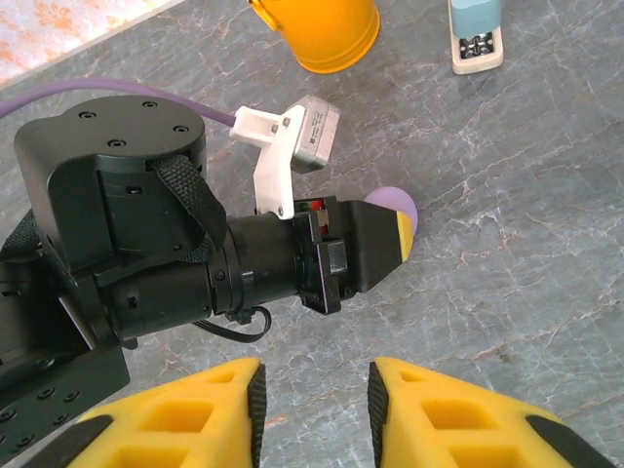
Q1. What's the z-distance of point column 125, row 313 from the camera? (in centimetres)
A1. 17.6 centimetres.

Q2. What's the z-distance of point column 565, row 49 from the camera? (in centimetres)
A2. 29.6 centimetres.

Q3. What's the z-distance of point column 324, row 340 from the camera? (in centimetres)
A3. 31.3 centimetres.

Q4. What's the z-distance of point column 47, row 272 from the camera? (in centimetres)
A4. 17.9 centimetres.

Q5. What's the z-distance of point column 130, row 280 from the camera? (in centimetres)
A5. 17.6 centimetres.

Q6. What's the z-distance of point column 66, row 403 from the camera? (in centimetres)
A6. 16.2 centimetres.

